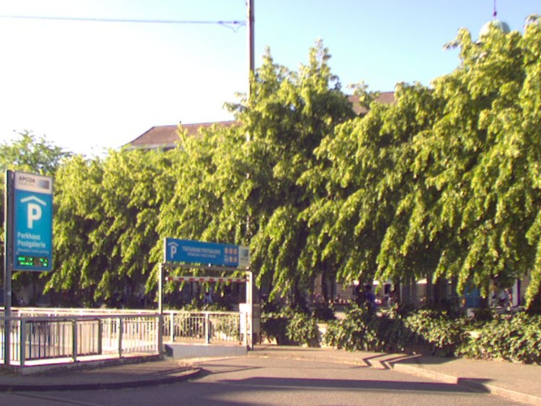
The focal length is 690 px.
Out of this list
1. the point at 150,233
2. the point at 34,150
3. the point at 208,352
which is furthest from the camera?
the point at 34,150

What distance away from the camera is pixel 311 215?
60.3 feet

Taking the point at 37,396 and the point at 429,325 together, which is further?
the point at 429,325

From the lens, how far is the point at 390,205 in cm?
1739

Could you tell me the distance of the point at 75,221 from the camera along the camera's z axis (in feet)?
92.3

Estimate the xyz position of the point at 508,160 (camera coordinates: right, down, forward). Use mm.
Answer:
(4685, -775, 14734)

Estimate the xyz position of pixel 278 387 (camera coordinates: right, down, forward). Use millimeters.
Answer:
(142, 3181, 12126)

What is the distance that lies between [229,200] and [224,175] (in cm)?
86

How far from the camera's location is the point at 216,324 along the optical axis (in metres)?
23.6

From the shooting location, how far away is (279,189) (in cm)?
2019

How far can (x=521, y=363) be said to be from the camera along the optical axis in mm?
15169

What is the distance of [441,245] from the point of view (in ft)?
54.8

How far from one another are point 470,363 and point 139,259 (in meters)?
14.8

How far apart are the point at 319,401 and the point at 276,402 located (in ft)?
2.15

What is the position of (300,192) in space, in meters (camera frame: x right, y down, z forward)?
(0.81, -0.26, 19.85)

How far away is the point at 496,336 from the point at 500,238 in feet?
6.70

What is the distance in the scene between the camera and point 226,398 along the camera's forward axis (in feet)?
35.1

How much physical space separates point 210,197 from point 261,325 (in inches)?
169

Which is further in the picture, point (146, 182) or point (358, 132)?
point (146, 182)

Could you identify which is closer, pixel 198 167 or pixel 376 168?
pixel 376 168

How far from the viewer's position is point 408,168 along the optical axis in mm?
16916

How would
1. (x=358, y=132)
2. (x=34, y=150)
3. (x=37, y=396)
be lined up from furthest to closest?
(x=34, y=150), (x=358, y=132), (x=37, y=396)

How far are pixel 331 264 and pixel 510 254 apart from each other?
5.36 meters
